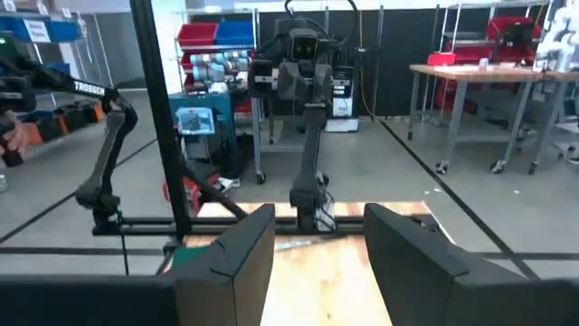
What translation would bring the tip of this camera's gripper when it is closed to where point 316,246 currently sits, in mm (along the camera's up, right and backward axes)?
(-205, 59, -692)

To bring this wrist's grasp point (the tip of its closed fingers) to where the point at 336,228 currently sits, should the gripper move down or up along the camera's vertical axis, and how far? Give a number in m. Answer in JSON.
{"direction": "down", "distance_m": 0.165}

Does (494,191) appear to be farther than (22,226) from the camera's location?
Yes

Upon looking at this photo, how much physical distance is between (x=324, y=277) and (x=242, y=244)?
2.226 feet

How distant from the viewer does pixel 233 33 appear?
4.20m

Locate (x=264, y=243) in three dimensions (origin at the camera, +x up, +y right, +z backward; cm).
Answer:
(-2.2, -0.7, -8.1)

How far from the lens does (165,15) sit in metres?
4.42

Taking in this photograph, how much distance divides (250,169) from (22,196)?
218.9cm

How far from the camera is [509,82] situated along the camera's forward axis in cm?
305.5

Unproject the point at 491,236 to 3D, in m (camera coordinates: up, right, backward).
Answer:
(-0.506, 1.415, -2.042)

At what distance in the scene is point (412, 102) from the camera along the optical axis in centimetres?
388.1

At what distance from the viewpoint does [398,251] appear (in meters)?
0.08

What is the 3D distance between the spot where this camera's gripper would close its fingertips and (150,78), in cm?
71.2

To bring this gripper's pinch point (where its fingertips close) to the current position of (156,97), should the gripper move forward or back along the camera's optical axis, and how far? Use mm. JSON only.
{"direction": "forward", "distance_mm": 598}

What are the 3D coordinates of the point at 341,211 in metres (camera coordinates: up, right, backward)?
(-0.151, 0.165, -0.951)

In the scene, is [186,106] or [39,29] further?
[39,29]

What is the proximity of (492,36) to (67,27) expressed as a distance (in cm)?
552.9

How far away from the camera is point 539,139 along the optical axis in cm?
284.5

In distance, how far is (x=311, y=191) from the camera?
78.5 centimetres

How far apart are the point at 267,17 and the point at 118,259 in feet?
12.84

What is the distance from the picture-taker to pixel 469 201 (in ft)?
8.14

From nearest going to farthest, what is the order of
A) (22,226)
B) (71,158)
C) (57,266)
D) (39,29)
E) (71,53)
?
1. (57,266)
2. (22,226)
3. (39,29)
4. (71,158)
5. (71,53)

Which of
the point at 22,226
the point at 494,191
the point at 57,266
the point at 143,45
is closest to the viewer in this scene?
the point at 143,45

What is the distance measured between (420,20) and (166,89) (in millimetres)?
4540

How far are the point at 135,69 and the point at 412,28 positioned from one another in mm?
4379

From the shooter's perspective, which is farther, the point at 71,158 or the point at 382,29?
the point at 382,29

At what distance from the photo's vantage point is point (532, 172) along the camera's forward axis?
2947mm
